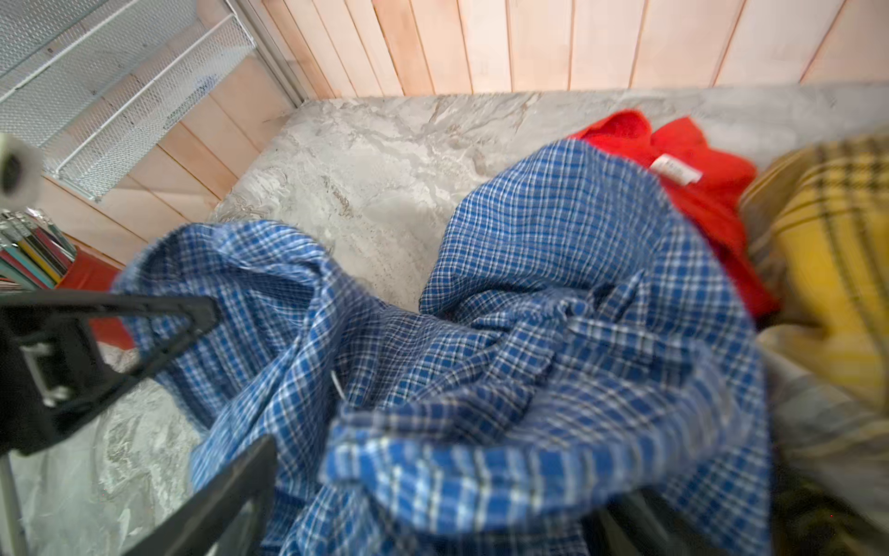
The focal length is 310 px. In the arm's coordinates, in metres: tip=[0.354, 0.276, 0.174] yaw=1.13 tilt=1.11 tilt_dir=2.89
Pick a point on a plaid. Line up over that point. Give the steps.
Plaid: pixel (569, 240)
Where the gripper would land: (502, 480)
Gap right in the picture ≈ 0.067 m
Gap up in the picture ≈ 0.092 m
Picture right, in the arm's axes = (cos(yaw), sin(yaw)) = (cos(1.13), sin(1.13)) = (0.427, 0.904)
Picture up, in the arm's axes = (-sin(yaw), cos(yaw)) = (-0.904, 0.427)
Move = gap right × picture right + gap up × picture up = 0.067 × (0.427, 0.904) + 0.092 × (-0.904, 0.427) = (-0.055, 0.100) m
Target = tip + move = (0.354, 0.276) + (-0.055, 0.100) = (0.299, 0.376) m
Distance to move = √((-0.055)² + 0.100²) = 0.114 m
Lined up before the move (within 0.02 m)? 0.114 ≥ 0.02, so no
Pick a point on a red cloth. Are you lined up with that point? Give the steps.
Red cloth: pixel (622, 135)
Where the gripper would land: (502, 480)
Gap right in the picture ≈ 0.140 m
Gap up in the picture ≈ 0.216 m
Picture right, in the arm's axes = (cos(yaw), sin(yaw)) = (cos(1.13), sin(1.13)) = (0.427, 0.904)
Picture up, in the arm's axes = (-sin(yaw), cos(yaw)) = (-0.904, 0.427)
Move = gap right × picture right + gap up × picture up = 0.140 × (0.427, 0.904) + 0.216 × (-0.904, 0.427) = (-0.135, 0.219) m
Target = tip + move = (0.354, 0.276) + (-0.135, 0.219) = (0.219, 0.495) m
Distance to move = √((-0.135)² + 0.219²) = 0.257 m
Lined up (within 0.02 m)? 0.257 ≥ 0.02, so no
